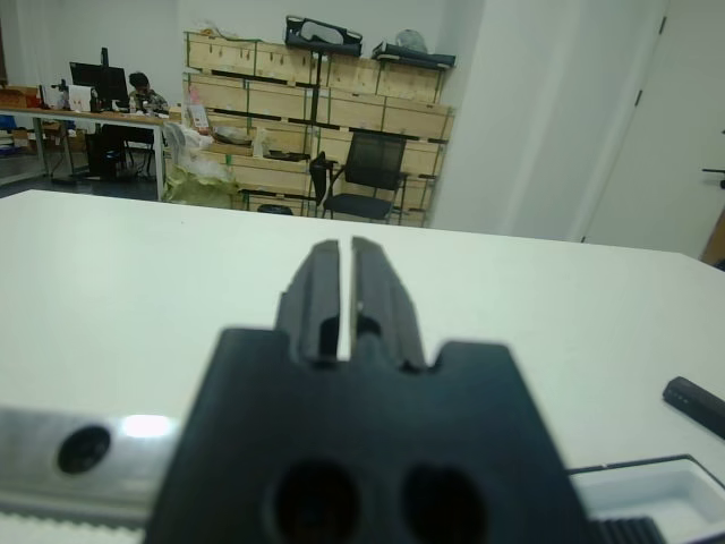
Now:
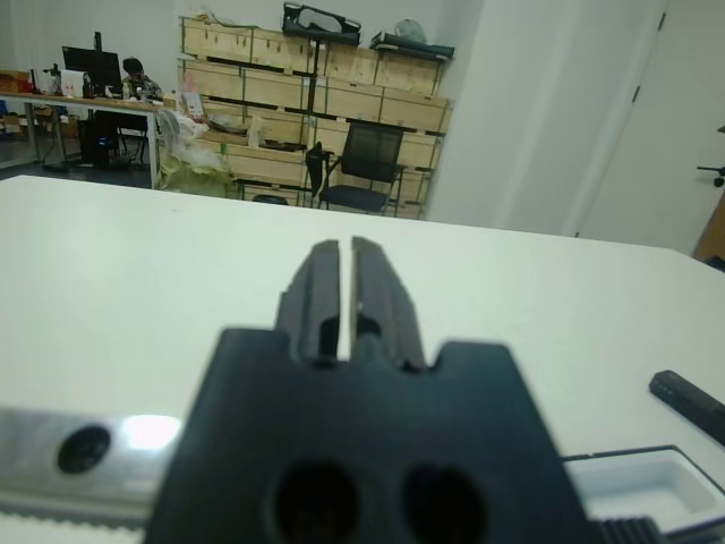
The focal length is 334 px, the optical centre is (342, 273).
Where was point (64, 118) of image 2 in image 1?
[71, 132]
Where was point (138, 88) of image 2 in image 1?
[145, 102]
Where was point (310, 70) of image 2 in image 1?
[313, 82]
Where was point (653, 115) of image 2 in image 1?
[656, 118]
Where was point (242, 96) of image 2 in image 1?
[247, 108]
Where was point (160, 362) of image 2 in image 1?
[162, 373]
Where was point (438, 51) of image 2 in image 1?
[439, 60]
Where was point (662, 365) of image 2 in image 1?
[673, 372]
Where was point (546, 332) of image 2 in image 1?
[554, 339]
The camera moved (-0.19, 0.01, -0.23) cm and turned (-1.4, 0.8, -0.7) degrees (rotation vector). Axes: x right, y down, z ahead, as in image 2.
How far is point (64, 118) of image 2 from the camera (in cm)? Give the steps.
In image 1: (71, 132)
Lens distortion: small
With the camera's turn undone = (71, 132) rotated by (1.4, -0.8, 0.7) degrees = (62, 117)
Parallax in x = 62 - 64 = -2 px, too small to triangulate
Depth ≈ 309.6 cm
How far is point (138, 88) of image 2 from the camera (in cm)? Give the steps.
In image 1: (145, 102)
Lens distortion: small
With the camera's turn undone = (145, 102) rotated by (1.4, -0.8, 0.7) degrees = (138, 88)
Parallax in x = 138 - 138 = 0 px, too small to triangulate
Depth ≈ 292.8 cm
